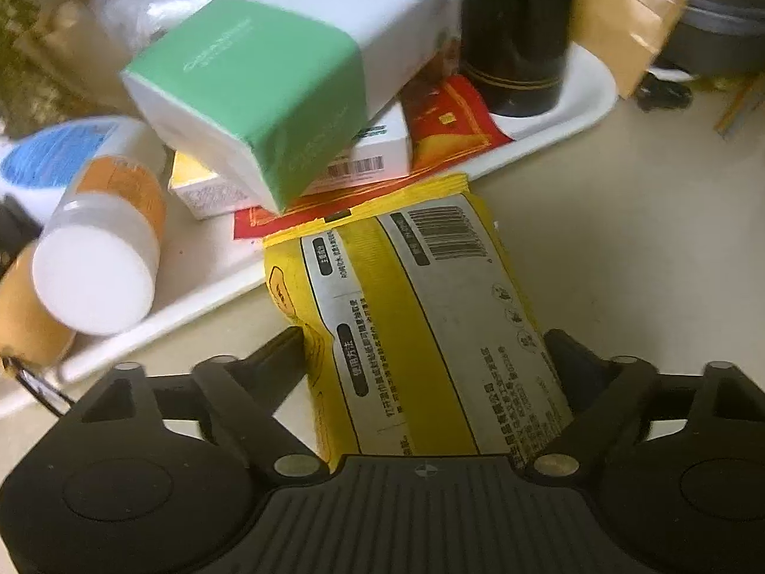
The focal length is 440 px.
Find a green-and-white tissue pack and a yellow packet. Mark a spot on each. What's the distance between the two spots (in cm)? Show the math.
Green-and-white tissue pack: pixel (288, 90), depth ≈ 12.9 cm
Yellow packet: pixel (430, 314), depth ≈ 12.2 cm
Gap in the image plane ≈ 8.2 cm
Depth gap = 12.9 − 12.2 = 0.7 cm
Straight-line distance = √(gap in the image plane² + depth gap²) = √(8.2² + 0.7²) = 8.2 cm
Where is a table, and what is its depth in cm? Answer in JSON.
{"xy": [695, 255], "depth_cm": 18.4}
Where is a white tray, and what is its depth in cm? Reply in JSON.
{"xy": [595, 110], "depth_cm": 22.2}
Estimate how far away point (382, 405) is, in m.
0.105
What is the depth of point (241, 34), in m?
0.141
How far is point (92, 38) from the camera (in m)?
0.181
